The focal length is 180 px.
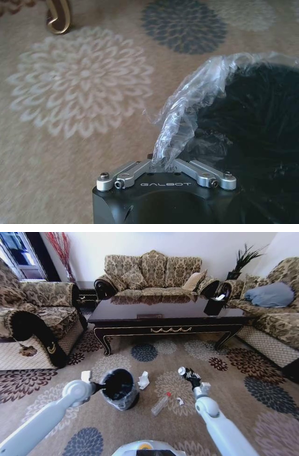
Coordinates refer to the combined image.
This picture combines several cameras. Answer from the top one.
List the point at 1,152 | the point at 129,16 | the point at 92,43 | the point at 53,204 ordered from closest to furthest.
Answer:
the point at 53,204 < the point at 1,152 < the point at 92,43 < the point at 129,16

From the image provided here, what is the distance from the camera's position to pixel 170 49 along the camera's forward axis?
2.271 feet

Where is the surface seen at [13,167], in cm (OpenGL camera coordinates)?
(-33.4, -12.9, -44.5)

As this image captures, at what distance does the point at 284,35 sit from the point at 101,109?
87.1 cm

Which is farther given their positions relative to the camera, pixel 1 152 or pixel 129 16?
pixel 129 16

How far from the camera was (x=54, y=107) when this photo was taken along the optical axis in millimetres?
529

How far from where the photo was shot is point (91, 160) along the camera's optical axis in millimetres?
476

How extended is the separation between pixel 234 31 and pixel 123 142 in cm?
68.4

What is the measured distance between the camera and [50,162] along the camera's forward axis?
18.12 inches

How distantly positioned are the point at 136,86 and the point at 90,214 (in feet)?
1.25

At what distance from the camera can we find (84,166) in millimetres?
467

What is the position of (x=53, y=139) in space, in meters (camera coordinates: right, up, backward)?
(-0.258, -0.067, -0.487)

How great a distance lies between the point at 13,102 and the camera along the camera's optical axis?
1.705 ft

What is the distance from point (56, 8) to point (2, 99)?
32.7cm

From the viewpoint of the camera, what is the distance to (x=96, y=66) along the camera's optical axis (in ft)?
2.02

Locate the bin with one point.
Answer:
(261, 140)

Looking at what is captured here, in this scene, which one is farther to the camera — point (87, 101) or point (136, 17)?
point (136, 17)

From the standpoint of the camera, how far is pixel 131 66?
633mm
